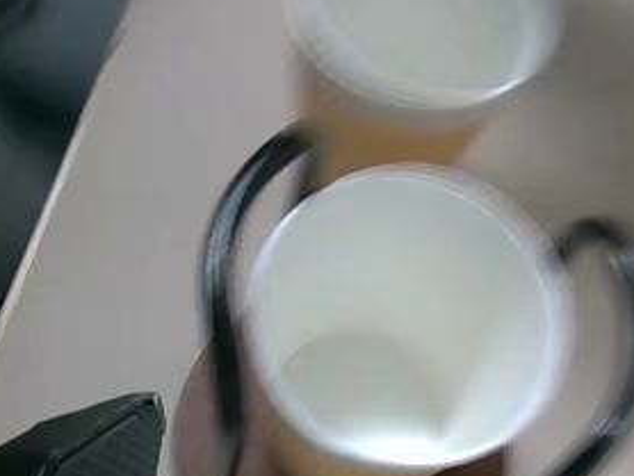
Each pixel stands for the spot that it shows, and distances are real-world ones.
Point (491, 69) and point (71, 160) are 15 cm apart.
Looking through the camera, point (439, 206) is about 23 cm away.
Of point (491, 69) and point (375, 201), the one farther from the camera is point (491, 69).
